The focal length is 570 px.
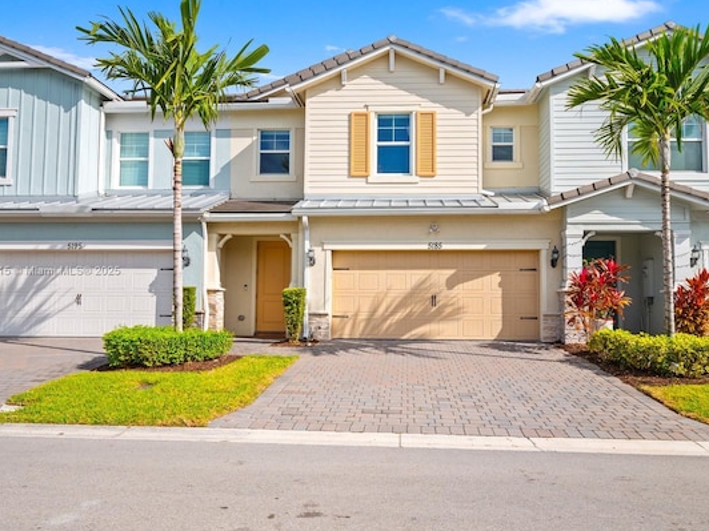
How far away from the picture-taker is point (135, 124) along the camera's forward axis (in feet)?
54.8

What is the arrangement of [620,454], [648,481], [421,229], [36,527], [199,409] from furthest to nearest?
[421,229] → [199,409] → [620,454] → [648,481] → [36,527]

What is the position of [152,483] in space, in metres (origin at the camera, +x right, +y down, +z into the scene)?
(-1.75, 1.90, 5.02)

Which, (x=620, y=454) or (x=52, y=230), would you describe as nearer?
(x=620, y=454)

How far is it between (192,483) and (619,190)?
39.7ft

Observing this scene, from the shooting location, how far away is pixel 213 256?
15.0 m

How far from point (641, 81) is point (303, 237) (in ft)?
27.5

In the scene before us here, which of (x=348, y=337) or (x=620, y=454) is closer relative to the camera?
(x=620, y=454)

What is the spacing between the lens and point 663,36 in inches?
376

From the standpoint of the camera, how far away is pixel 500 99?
15.9 m

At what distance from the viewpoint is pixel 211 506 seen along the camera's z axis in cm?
447

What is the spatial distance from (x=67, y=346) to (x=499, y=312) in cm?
1020

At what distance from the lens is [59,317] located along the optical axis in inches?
581

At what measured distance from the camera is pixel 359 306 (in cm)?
1464

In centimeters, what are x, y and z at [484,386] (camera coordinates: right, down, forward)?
(211, 197, 919)

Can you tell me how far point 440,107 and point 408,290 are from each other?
4.93 meters

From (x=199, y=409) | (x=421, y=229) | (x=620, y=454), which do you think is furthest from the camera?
(x=421, y=229)

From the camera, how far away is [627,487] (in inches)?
192

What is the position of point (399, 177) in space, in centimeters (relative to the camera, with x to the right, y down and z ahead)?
(118, -231, 1499)

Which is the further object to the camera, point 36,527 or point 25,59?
point 25,59

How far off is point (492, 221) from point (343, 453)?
9.40 metres

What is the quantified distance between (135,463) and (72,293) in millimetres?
10473

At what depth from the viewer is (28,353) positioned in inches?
483
